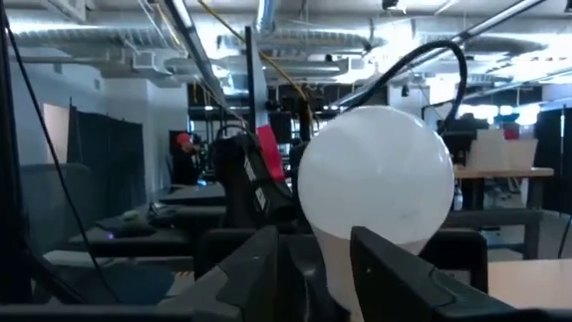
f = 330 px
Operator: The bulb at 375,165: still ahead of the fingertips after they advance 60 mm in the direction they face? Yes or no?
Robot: no
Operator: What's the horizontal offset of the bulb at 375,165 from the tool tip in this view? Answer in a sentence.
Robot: The arm's lateral step to align the jaws with the bulb at 375,165 is 2.6 cm to the right.
